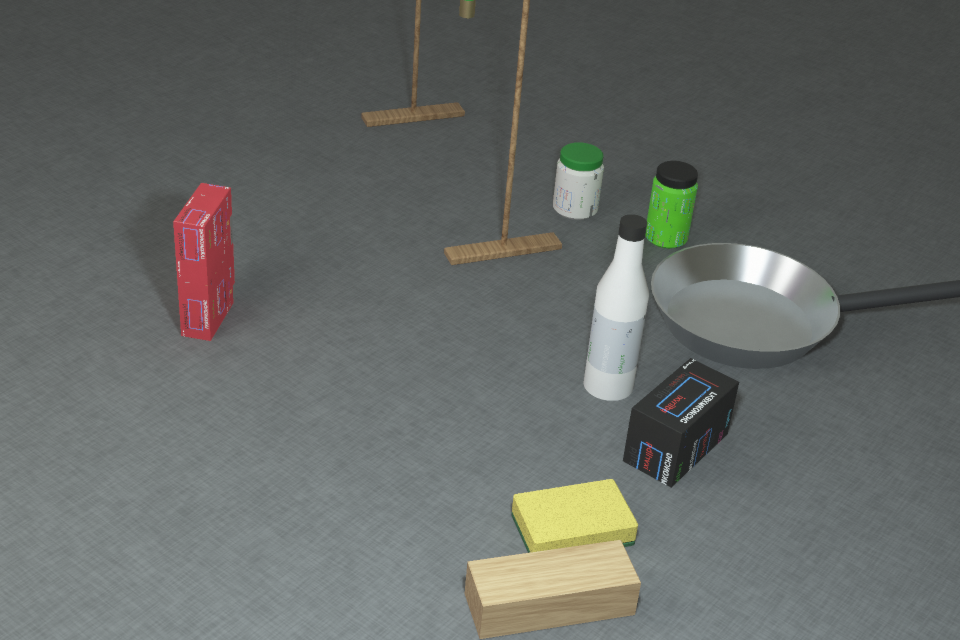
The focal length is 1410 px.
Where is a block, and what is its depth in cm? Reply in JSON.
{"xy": [551, 588], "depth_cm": 135.2}
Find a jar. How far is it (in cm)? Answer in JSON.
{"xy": [671, 204], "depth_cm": 190.0}
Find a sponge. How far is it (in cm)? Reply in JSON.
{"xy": [573, 516], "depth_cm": 145.9}
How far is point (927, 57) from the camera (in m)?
2.53
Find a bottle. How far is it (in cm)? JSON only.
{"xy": [619, 316], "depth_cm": 159.6}
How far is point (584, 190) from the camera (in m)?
1.96
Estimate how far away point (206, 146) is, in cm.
209.0
